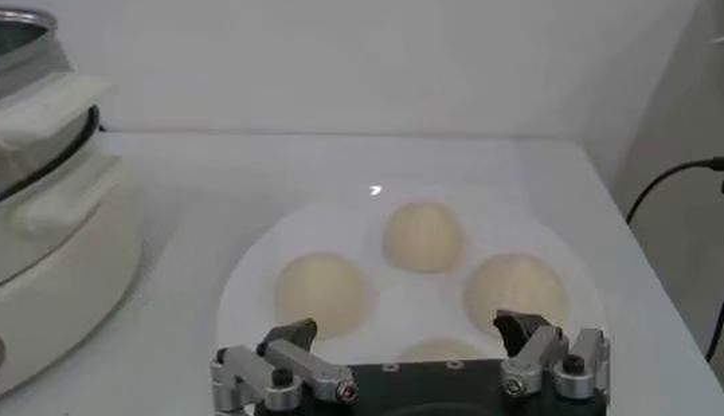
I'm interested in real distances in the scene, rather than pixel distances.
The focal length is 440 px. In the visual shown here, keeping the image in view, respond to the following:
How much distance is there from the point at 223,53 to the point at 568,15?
455 mm

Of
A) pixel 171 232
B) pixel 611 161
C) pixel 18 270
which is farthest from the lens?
pixel 611 161

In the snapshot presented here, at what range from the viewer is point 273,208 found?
1.752ft

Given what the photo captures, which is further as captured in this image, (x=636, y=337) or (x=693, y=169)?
(x=693, y=169)

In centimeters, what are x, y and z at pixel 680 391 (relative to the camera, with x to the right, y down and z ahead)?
(23.9, 13.8, 31.4)

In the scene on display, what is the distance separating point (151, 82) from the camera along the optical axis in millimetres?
660

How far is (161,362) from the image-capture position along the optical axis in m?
0.362

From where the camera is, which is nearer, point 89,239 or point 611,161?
point 89,239

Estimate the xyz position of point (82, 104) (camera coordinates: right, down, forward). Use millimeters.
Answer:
(-191, -71, 313)

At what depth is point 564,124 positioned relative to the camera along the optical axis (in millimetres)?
635

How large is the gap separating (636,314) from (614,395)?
0.092 m

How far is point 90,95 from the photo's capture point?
0.322 metres

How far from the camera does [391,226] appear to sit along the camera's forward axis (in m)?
0.471

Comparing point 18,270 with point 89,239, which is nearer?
point 18,270

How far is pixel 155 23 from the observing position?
0.604 m

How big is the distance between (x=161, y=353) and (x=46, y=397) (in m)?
0.083

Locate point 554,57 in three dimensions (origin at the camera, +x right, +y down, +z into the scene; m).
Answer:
(0.254, -0.200, 0.577)

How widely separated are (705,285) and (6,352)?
88.9 cm

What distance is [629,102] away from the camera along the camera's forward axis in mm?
606

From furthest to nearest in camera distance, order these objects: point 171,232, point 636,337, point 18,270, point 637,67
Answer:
point 637,67 → point 171,232 → point 636,337 → point 18,270

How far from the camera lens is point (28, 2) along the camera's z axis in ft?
1.990

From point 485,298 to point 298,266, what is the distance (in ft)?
0.571

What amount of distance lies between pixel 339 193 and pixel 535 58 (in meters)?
0.317
